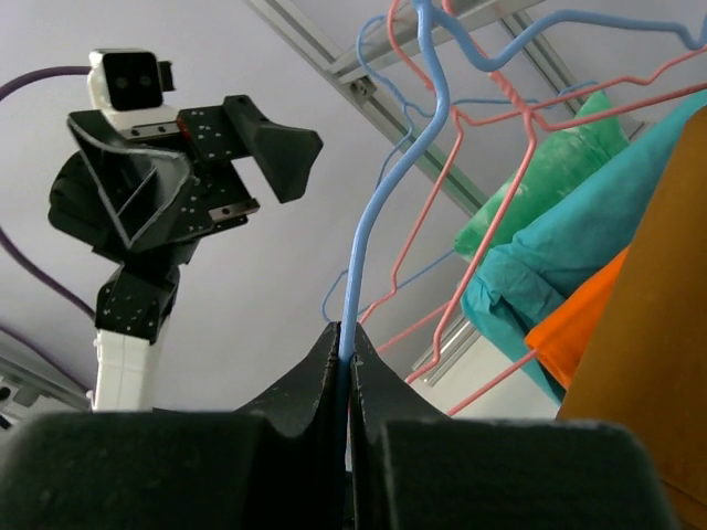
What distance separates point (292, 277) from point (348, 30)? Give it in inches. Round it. Approximately 16in.
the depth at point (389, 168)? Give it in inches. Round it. Somewhere near 30in.
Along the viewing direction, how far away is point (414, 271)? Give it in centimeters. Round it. That's 84cm.
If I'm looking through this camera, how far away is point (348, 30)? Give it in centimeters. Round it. About 63cm from the camera.
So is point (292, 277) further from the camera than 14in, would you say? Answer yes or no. Yes
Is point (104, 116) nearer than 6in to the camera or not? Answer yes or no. No
